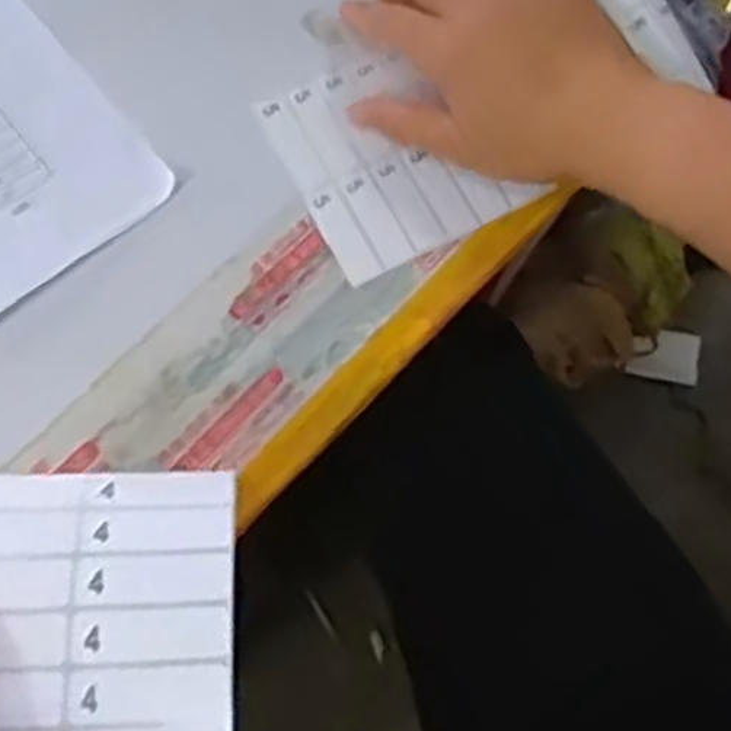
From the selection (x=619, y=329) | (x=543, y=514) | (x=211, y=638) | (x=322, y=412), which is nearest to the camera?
(x=211, y=638)

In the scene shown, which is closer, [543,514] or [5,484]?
[5,484]

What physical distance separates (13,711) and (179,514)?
0.076 meters

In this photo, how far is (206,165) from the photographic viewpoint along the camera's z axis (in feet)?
1.540

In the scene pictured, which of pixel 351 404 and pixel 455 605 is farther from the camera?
pixel 455 605

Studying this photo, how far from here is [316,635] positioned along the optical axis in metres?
0.995

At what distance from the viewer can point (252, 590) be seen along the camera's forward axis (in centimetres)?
98.0

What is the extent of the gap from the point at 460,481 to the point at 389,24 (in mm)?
332

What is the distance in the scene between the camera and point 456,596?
70.7cm

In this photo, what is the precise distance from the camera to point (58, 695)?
33.8 cm

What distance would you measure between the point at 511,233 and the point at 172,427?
0.170 meters

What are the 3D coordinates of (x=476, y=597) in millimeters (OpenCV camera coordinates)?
(70, 144, 704)

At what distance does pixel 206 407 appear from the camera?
44.3 centimetres

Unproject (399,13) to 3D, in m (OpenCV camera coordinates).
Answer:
(0.015, -0.160, 0.455)

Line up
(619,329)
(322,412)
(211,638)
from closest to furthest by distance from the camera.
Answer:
1. (211,638)
2. (322,412)
3. (619,329)

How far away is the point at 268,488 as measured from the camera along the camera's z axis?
1.435 ft

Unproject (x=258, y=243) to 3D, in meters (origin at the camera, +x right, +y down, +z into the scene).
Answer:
(-0.049, -0.056, 0.465)

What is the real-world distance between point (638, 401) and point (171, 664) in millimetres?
831

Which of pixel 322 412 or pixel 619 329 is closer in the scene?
pixel 322 412

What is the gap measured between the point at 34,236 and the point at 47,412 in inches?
3.02

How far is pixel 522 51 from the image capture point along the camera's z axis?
1.399ft

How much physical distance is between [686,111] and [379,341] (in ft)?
0.517

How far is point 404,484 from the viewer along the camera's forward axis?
0.712m
